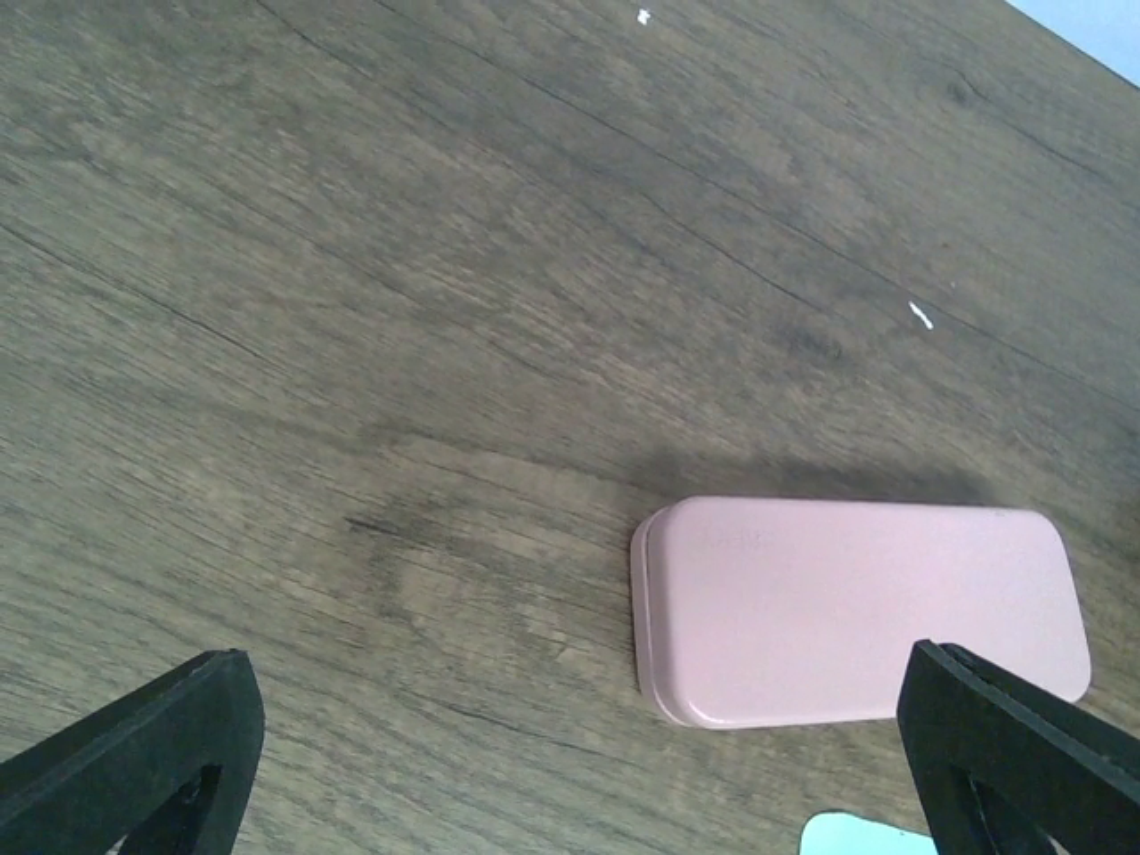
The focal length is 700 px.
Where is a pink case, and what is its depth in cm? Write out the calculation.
Location: (781, 610)
Edges: (853, 502), (866, 717)
Apparent size = sqrt((866 - 853)**2 + (717 - 502)**2) = 215 px
Physical size ~ 6.7 cm
Depth = focal length * physical size / apparent size = 700 * 6.7 / 215 = 21.8 cm
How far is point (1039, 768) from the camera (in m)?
0.068
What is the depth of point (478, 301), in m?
0.248
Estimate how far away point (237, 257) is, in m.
0.227
